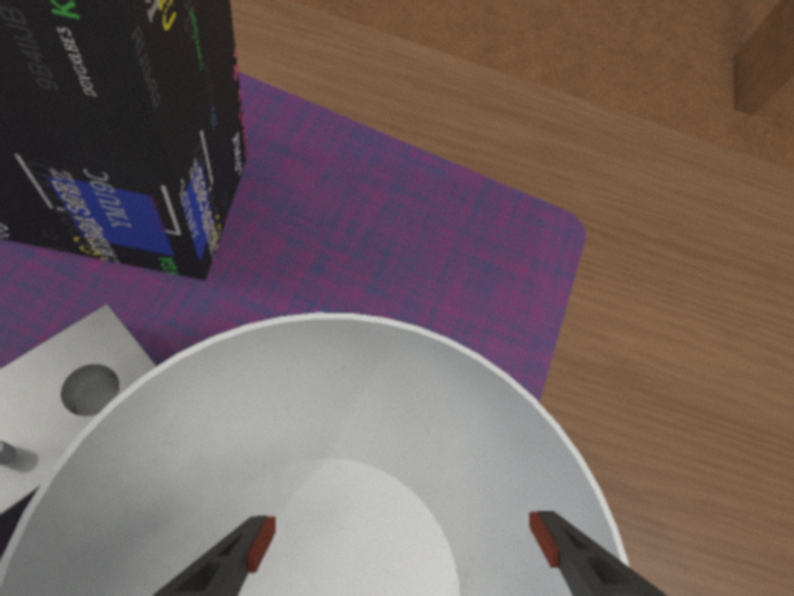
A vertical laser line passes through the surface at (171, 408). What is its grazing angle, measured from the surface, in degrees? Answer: 18°
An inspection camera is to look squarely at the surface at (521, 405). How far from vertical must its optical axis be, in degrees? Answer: 86°
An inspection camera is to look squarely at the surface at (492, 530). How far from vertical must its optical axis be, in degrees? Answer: 48°
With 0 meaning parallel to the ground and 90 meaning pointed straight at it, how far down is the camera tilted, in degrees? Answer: 63°
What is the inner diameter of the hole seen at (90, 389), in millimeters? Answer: 23 mm
